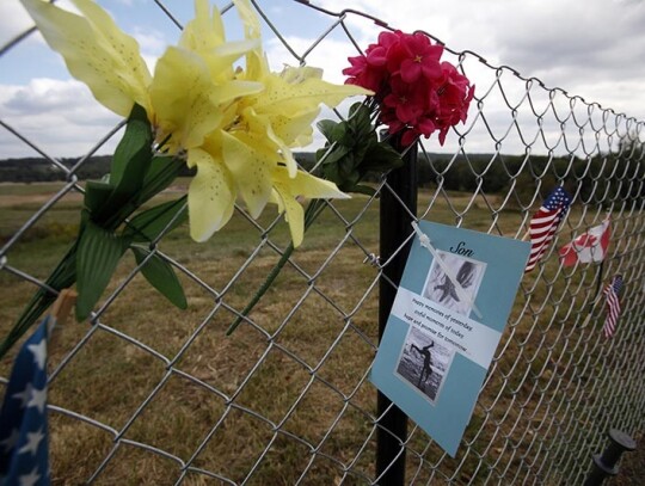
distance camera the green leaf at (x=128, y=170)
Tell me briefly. About 19.3 inches from the camera.
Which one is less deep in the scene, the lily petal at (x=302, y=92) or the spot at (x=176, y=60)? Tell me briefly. Looks like the spot at (x=176, y=60).
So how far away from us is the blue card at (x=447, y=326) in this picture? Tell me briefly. Close to 30.1 inches.
